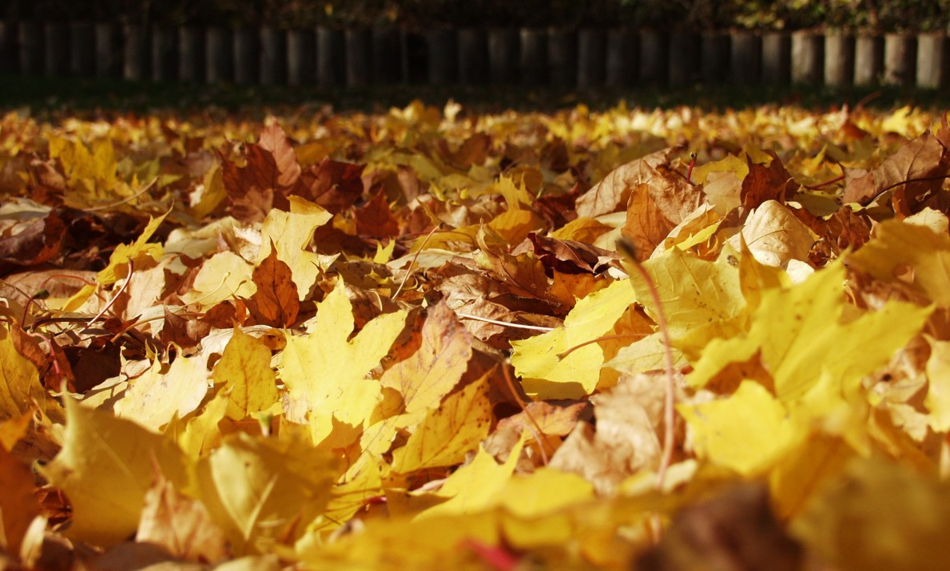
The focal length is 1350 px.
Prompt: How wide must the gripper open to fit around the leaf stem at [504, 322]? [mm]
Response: 2 mm

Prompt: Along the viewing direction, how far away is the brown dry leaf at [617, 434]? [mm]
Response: 542 mm

